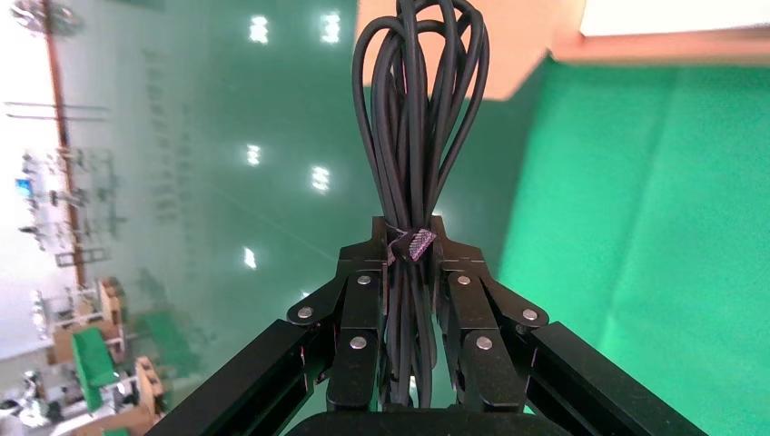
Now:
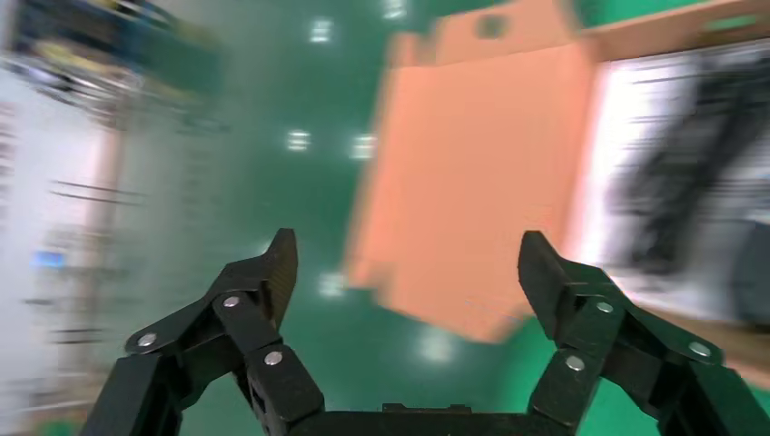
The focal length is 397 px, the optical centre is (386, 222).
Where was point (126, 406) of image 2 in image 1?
on the gripper
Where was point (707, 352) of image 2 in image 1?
on the gripper
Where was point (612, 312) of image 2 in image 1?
on the gripper
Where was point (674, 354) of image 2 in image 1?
on the gripper
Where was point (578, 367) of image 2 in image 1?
on the gripper
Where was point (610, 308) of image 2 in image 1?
on the gripper
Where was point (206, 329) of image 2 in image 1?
on the gripper
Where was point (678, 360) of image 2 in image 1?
on the gripper
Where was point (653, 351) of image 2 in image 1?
on the gripper
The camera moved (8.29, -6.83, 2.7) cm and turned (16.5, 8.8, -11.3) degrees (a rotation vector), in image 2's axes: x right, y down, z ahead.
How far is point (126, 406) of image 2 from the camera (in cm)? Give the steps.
Same point in image 1: it moves with the camera, so can't triangulate
Depth ≈ 7.7 cm
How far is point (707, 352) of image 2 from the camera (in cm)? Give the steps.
Same point in image 1: it moves with the camera, so can't triangulate
Depth ≈ 9.4 cm
